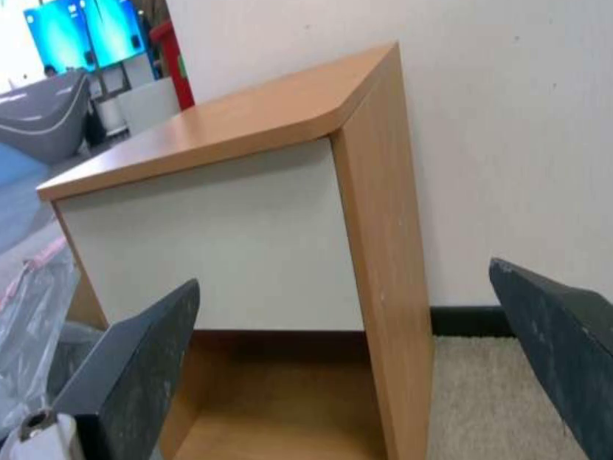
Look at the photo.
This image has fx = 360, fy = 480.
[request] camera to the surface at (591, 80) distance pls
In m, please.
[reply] It's 0.546 metres away.
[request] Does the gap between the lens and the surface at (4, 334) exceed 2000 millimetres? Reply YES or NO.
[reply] NO.
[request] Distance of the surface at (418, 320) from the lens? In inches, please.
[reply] 22.7 inches from the camera.
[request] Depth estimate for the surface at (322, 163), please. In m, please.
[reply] Roughly 0.318 metres.
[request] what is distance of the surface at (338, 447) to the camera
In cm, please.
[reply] The depth is 52.6 centimetres.
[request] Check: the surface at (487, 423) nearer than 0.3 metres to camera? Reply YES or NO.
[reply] NO.
